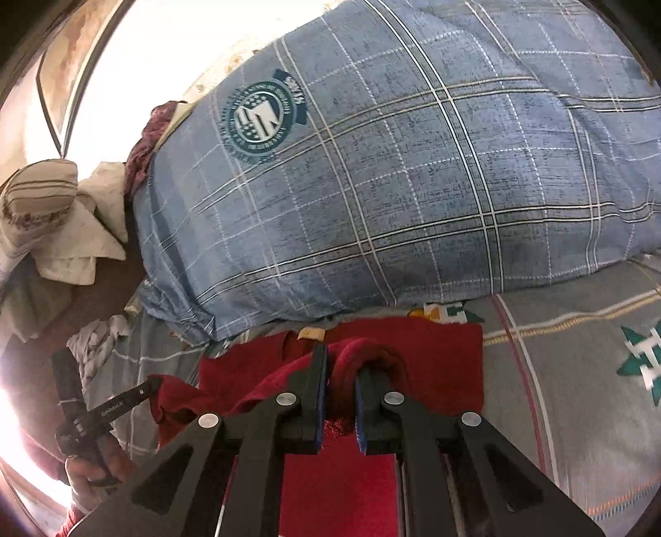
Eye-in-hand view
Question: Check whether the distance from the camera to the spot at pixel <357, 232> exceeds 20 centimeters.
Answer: Yes.

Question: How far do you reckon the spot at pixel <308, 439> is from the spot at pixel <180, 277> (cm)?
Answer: Around 52.3 centimeters.

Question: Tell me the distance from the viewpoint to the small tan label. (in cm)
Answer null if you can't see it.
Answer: Around 35.8 centimeters.

